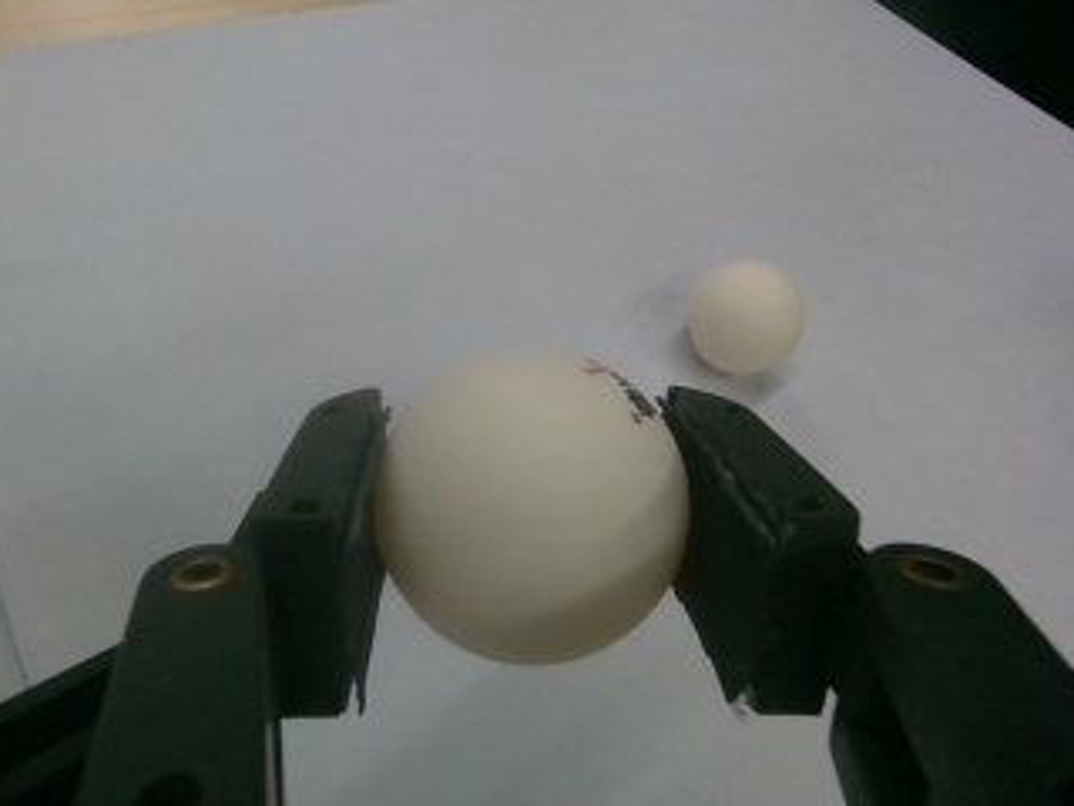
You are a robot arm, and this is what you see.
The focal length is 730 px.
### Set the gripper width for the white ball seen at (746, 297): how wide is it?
3.6cm

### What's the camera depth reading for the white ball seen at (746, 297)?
23.6cm

